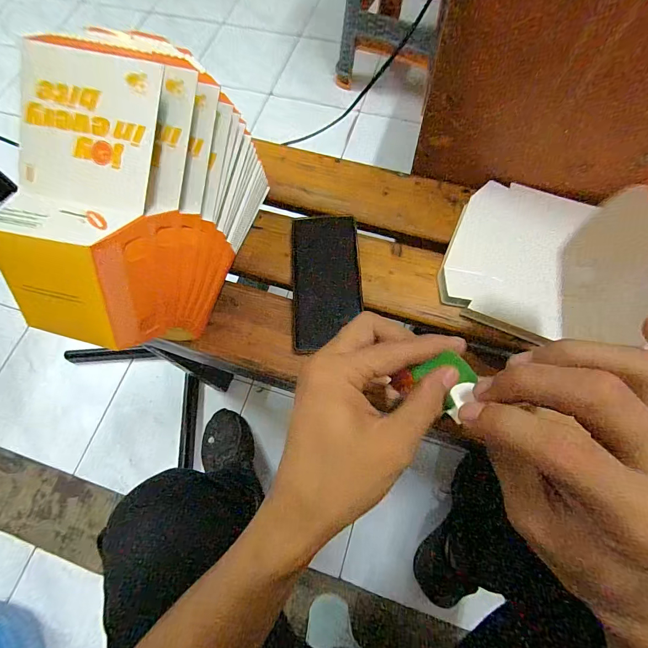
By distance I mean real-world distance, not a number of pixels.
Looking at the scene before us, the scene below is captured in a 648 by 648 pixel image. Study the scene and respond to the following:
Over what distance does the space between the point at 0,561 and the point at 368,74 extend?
157.6cm

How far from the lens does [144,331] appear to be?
11.86 inches

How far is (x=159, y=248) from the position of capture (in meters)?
0.29

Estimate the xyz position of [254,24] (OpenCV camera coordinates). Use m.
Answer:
(-0.278, -1.194, 1.441)

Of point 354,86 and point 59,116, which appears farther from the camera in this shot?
point 354,86

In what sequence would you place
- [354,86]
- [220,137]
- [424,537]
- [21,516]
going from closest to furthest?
[220,137] < [424,537] < [21,516] < [354,86]

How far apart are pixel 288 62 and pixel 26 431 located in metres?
1.39

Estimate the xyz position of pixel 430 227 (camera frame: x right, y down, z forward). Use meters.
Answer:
(0.128, -0.116, 0.436)

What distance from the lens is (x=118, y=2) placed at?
62.32 inches

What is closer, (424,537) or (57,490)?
(424,537)

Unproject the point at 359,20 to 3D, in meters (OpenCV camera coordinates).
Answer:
(0.104, -0.898, 1.068)

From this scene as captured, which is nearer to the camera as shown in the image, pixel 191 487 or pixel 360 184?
pixel 191 487

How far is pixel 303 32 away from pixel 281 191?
1.28 meters

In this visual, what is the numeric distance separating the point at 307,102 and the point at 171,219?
3.727ft

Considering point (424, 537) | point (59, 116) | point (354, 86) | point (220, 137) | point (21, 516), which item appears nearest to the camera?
point (59, 116)

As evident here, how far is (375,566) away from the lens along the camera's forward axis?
695 millimetres

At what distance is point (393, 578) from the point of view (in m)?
0.68

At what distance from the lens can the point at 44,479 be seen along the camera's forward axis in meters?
0.80

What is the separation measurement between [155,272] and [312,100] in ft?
3.89

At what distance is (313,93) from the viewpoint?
1.24 metres

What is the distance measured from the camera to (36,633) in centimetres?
66.1

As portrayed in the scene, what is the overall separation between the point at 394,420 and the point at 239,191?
0.32 m

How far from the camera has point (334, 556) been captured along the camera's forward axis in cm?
71.1
